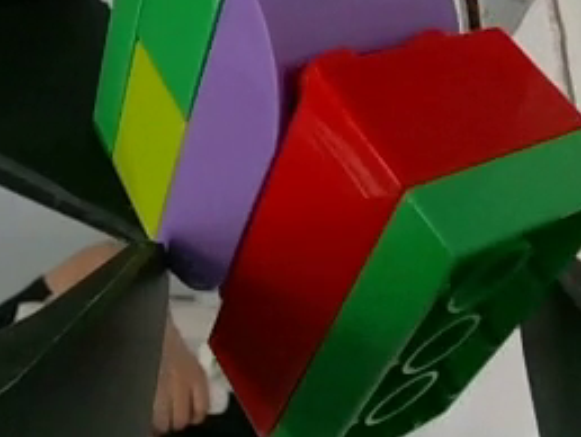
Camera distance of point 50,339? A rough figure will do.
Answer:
4 inches
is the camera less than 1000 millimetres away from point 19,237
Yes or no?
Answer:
no
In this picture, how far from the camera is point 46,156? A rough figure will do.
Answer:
6 inches
